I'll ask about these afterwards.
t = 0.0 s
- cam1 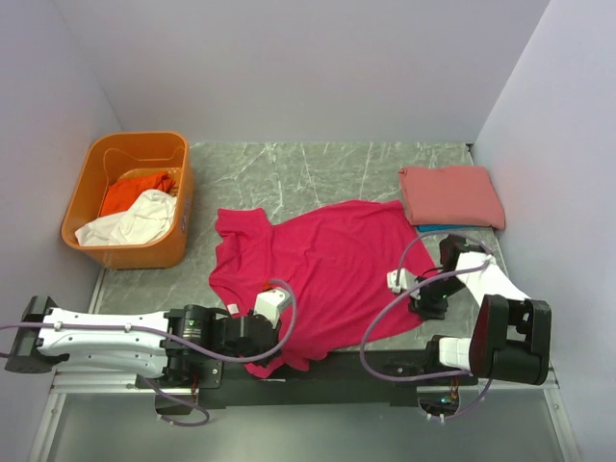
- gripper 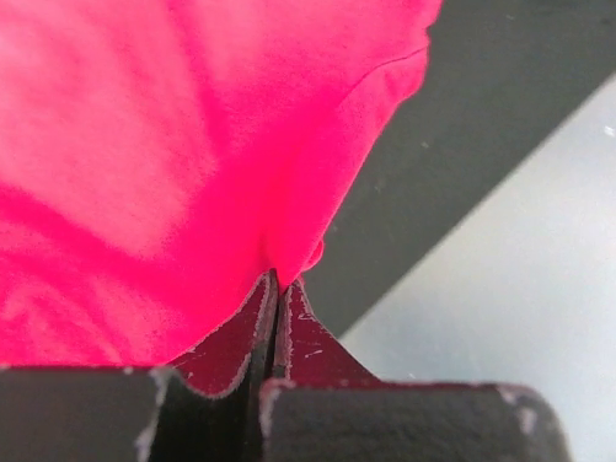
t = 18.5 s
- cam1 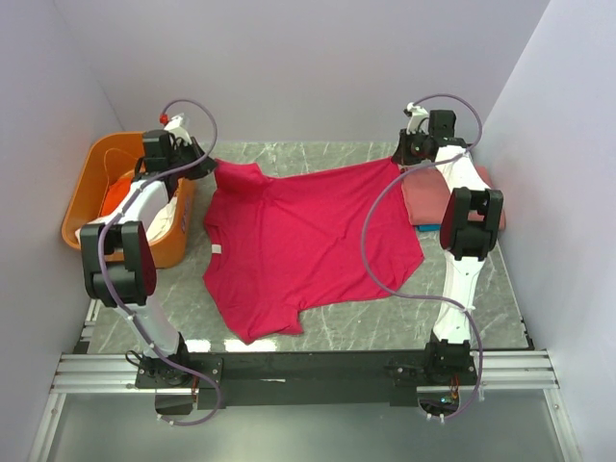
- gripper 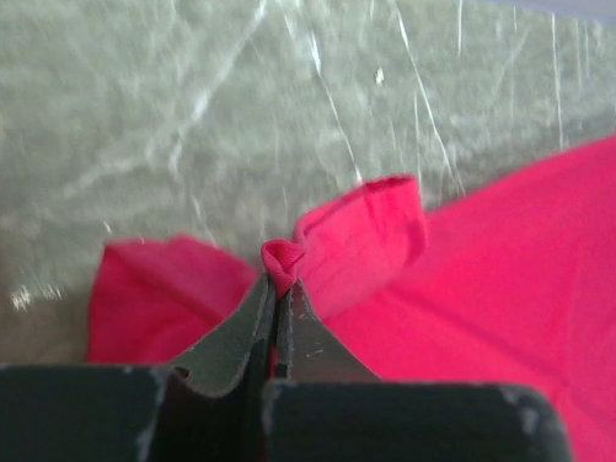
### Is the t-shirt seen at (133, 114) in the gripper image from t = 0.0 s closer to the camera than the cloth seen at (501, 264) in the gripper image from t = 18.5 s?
Yes.

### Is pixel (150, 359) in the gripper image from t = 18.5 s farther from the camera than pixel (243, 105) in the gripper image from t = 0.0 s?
Yes.

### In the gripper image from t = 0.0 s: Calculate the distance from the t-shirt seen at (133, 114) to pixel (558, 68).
~24.6 centimeters.

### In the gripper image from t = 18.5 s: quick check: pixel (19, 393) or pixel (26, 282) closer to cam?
Pixel (19, 393).

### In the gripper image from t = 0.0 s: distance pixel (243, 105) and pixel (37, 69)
~8.0 centimeters.

